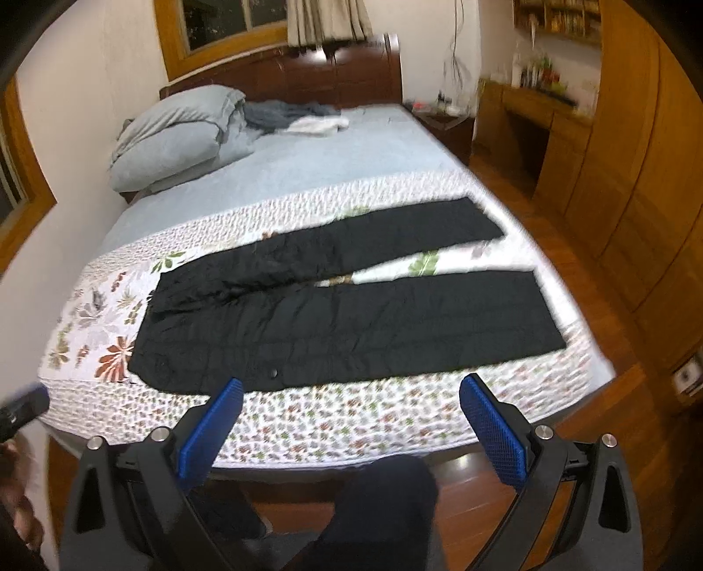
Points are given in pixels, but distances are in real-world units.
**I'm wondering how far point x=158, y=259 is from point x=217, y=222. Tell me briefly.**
Best guess: 24.7 cm.

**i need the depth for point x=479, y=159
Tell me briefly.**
Looks like 196.8 cm.

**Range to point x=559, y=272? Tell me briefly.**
113.1 cm from the camera.

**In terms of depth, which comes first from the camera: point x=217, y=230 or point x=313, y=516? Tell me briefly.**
That's point x=313, y=516.

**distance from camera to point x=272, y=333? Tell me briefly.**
I'd estimate 49.9 cm.

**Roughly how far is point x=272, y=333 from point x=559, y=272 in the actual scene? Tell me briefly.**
roughly 144.1 cm

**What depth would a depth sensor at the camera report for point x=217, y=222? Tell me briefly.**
About 82.9 cm from the camera.

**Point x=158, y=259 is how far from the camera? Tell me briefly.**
73.8 cm or so.

